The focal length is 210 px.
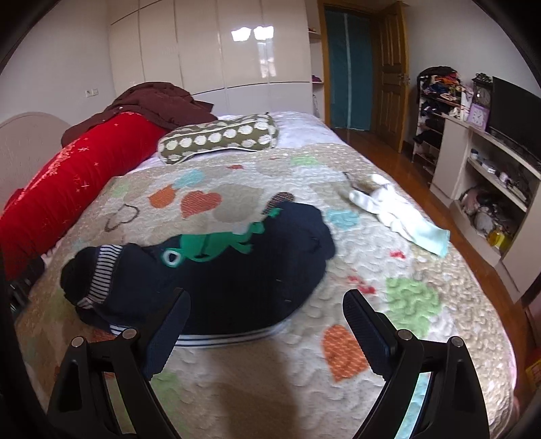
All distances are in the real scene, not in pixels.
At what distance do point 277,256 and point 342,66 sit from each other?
10.413ft

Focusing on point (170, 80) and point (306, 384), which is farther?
point (170, 80)

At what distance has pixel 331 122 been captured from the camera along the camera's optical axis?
8.807 feet

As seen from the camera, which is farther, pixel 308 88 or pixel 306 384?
pixel 308 88

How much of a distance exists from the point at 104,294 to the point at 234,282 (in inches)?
7.75

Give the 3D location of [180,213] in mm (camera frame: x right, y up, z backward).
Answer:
(-167, 36, -374)

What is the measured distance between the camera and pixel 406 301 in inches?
7.68

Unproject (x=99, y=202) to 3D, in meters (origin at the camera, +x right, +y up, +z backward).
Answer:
(-0.520, 0.091, -0.483)

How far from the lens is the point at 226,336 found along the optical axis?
0.186 m

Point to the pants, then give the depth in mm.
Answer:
(220, 277), 243 mm

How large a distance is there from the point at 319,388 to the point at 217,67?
7.276ft

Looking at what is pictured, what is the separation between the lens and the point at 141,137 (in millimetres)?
653

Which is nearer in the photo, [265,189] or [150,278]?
[150,278]

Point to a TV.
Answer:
[514,115]

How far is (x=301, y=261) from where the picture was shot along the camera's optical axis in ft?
0.685

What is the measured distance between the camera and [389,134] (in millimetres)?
2125

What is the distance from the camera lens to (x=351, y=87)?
2.303 metres

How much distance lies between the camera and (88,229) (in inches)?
14.97

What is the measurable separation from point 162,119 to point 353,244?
0.881 meters
